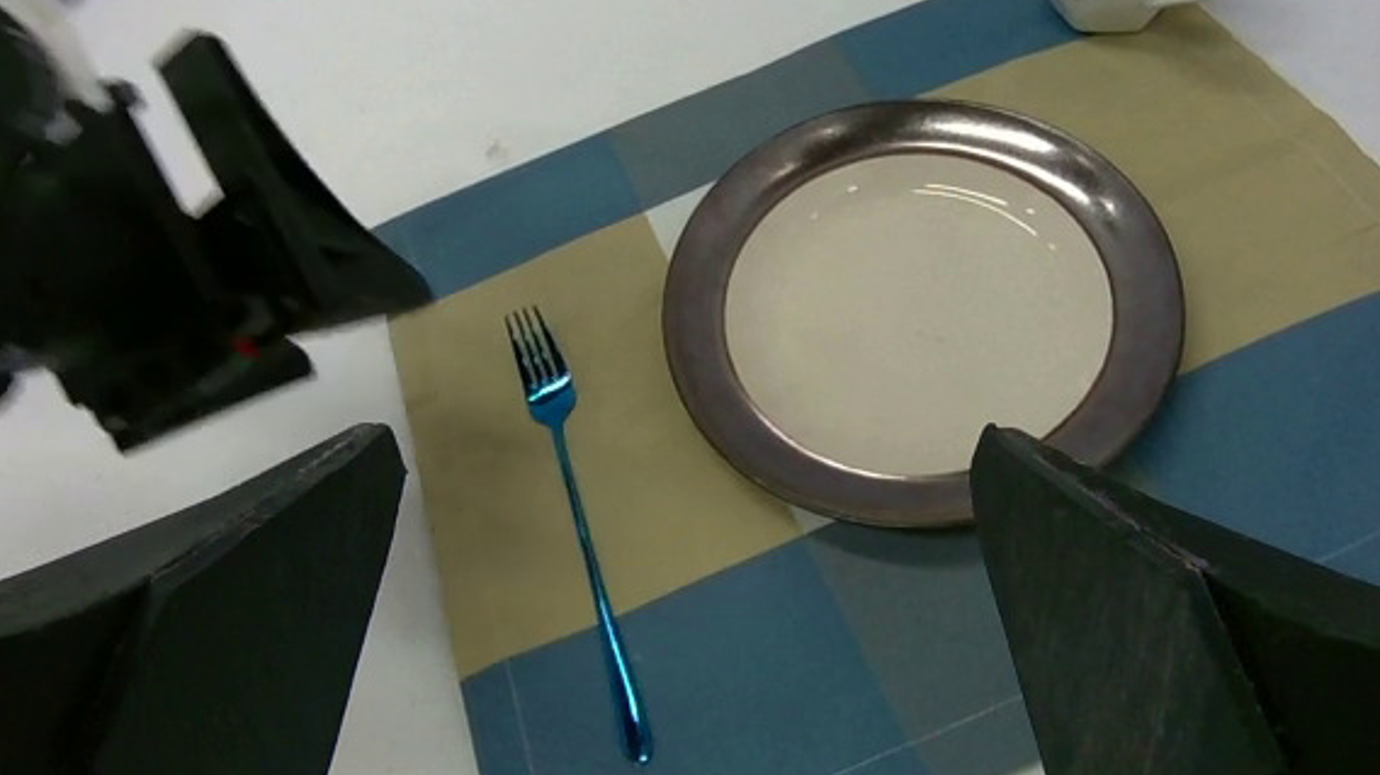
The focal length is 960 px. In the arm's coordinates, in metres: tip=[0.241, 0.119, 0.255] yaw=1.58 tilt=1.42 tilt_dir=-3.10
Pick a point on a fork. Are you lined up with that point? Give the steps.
Fork: at (547, 387)
Spot straight below the gripper: (824, 721)
Offset right in the picture ~ -0.121 m
Offset up in the picture ~ 0.154 m
Picture right, in the arm's axes = (cos(yaw), sin(yaw)) = (cos(1.58), sin(1.58)) = (-0.009, 1.000)
Picture up, in the arm's axes = (-sin(yaw), cos(yaw)) = (-1.000, -0.009)
Move = offset right * picture right + offset up * picture up = -0.121 * (-0.009, 1.000) + 0.154 * (-1.000, -0.009) = (-0.153, -0.122) m
New position = tip + move = (0.241, 0.119) + (-0.153, -0.122) = (0.088, -0.003) m
Length of the move = sqrt((-0.153)**2 + (-0.122)**2) = 0.196 m
Lined up (within 0.02 m)? 0.196 >= 0.02, so no
